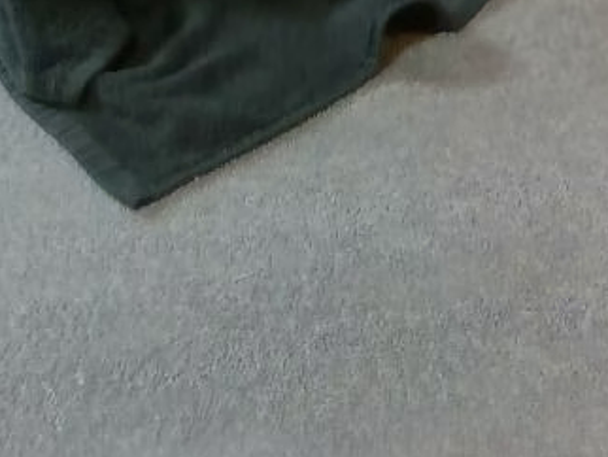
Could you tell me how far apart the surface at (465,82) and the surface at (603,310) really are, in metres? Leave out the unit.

0.153

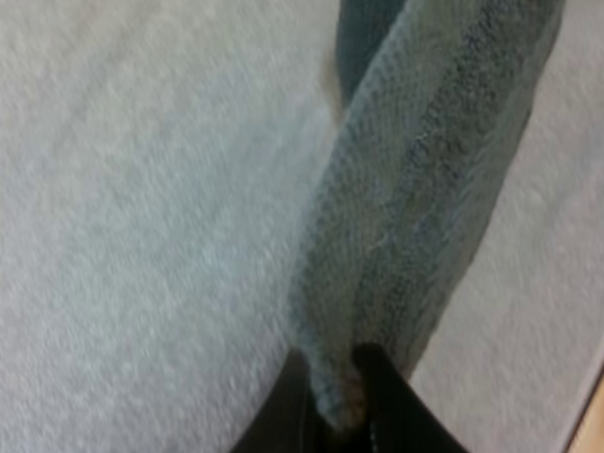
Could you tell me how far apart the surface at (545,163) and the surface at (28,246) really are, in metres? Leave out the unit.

0.350

